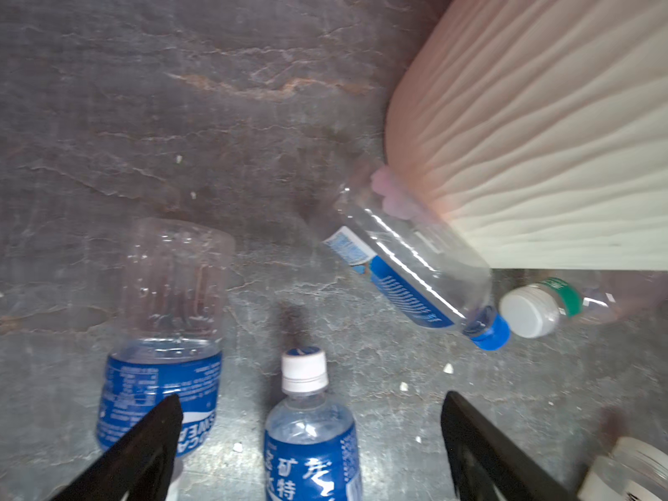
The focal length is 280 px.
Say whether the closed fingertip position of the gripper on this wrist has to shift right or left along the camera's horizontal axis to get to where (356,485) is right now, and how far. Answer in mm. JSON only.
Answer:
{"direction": "right", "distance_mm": 22}

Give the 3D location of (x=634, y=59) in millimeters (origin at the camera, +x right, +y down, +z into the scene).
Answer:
(105, -63, 108)

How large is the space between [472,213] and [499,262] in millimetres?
67

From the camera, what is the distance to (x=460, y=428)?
8.8 cm

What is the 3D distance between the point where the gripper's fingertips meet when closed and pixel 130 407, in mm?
107

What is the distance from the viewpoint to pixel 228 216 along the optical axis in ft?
0.723

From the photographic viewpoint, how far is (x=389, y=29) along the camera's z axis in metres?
0.292

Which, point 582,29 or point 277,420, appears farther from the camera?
point 277,420

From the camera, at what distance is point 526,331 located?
26.6 cm

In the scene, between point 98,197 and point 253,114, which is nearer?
point 98,197

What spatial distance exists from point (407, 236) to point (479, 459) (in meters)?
0.136

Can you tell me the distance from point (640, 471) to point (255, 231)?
1.280 feet

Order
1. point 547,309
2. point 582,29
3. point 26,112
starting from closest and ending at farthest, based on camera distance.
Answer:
1. point 582,29
2. point 26,112
3. point 547,309

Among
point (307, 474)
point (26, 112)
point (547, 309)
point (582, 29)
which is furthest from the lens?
point (547, 309)

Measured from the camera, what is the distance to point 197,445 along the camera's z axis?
15.4 cm

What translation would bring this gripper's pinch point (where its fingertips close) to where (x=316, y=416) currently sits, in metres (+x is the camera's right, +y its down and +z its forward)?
(-0.003, 0.047, 0.083)

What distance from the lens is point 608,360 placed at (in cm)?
33.9

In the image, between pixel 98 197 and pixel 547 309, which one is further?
pixel 547 309

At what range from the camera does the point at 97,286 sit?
0.186 metres

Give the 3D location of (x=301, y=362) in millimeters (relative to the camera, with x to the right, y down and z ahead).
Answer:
(-22, 68, 183)

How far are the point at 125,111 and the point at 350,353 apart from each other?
0.834 ft

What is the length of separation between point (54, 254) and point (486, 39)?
294mm

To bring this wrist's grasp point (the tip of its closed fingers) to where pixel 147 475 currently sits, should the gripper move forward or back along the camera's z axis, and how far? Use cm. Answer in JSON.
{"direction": "back", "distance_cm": 1.9}

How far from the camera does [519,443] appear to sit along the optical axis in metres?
0.287

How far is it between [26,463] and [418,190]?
1.064ft

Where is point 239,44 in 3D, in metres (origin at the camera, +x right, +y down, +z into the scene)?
(-0.083, -0.168, 0.238)

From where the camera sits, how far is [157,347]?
0.144 metres
